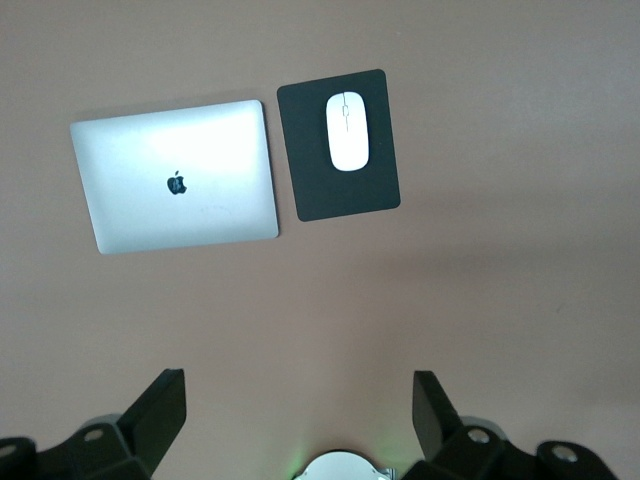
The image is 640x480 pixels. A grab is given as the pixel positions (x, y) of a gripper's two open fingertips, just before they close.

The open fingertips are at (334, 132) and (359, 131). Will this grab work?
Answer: No

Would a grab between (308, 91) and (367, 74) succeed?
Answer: No

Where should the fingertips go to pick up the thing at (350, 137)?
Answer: [[321, 135], [373, 128]]

